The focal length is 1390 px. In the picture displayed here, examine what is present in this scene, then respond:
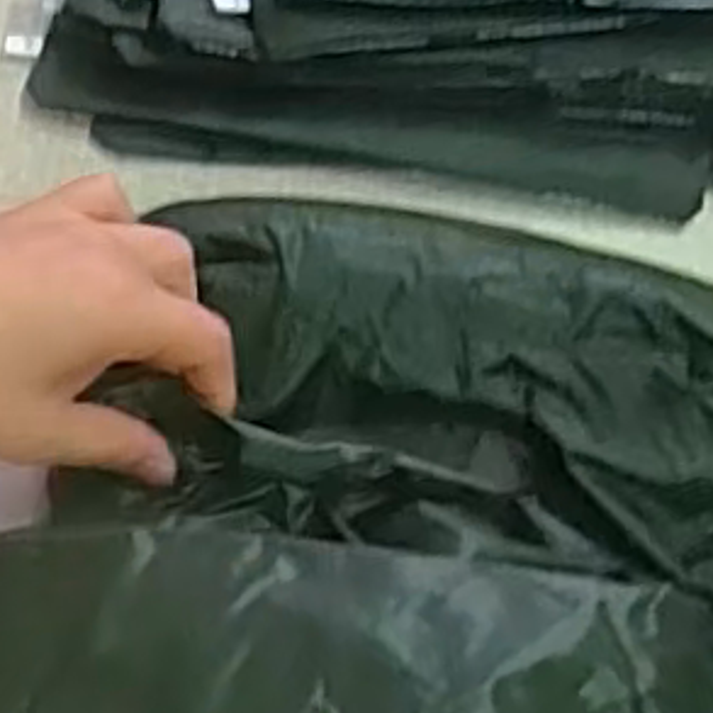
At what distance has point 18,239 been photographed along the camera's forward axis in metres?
0.41

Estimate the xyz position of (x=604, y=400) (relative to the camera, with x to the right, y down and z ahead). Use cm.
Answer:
(8.0, 1.3, 46.8)

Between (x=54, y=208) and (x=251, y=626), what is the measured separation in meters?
0.14

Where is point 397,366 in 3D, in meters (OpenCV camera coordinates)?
(0.013, 0.003, 0.466)

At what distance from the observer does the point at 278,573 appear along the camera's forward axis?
1.263 feet

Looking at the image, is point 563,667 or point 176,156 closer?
point 563,667

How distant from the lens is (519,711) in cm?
37.3

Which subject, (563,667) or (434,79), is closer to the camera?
(563,667)

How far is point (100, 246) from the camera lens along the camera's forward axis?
0.42 m

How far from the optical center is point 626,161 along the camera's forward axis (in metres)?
0.56

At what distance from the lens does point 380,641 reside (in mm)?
377

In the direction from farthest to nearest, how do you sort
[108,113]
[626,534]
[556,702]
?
[108,113] → [626,534] → [556,702]

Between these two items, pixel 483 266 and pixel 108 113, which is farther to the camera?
pixel 108 113

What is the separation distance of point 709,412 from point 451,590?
13.0 centimetres

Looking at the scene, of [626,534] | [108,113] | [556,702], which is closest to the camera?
[556,702]

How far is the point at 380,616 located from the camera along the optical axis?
1.247ft

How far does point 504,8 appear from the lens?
0.54 metres

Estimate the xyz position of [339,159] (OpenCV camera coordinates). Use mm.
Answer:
(-7, -78, 546)

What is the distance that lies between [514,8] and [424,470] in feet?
0.63

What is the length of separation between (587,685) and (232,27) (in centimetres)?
27.7

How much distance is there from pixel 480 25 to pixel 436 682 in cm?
26.8

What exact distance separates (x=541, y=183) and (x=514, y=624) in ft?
0.74

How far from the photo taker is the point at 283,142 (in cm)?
54.2
